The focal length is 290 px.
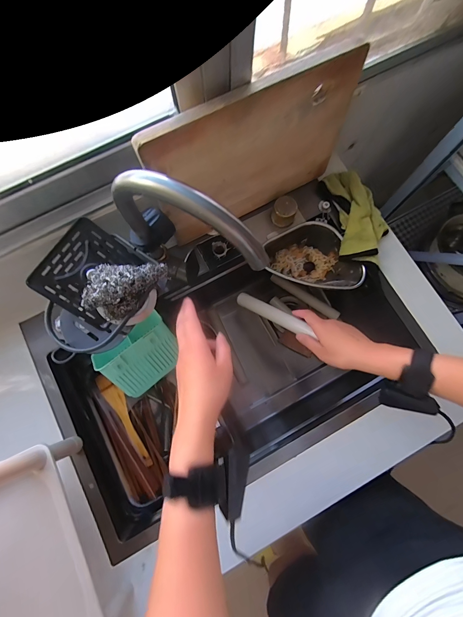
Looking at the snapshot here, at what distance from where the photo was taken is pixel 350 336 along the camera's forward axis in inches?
17.46

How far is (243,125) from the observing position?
411 mm

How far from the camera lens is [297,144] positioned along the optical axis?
500mm

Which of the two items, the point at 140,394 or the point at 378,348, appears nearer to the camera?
the point at 378,348

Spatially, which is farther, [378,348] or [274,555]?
[274,555]

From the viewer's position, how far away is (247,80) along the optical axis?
14.62 inches

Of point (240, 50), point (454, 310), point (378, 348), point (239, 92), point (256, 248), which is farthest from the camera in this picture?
point (454, 310)

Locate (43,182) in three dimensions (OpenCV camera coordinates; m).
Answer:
(-0.255, -0.170, 0.392)

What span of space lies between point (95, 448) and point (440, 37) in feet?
3.120

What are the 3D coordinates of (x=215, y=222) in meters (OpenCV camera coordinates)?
(-0.015, -0.079, 0.269)

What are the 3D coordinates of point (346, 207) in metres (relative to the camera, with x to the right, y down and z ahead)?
(0.231, -0.205, 0.586)

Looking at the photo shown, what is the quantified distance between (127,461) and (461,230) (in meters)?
1.114

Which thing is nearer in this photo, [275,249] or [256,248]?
[256,248]

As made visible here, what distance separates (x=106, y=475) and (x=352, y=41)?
0.786m

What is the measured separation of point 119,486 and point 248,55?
2.305 feet

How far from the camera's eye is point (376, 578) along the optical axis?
1.349ft

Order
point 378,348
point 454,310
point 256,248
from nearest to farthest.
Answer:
point 256,248 < point 378,348 < point 454,310

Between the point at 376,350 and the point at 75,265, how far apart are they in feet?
1.471

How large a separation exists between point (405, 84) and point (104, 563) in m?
1.058

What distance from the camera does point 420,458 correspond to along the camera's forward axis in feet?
1.974

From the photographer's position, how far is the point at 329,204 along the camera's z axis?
2.001 ft

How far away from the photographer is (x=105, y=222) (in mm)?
424

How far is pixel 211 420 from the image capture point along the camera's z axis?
1.013 feet
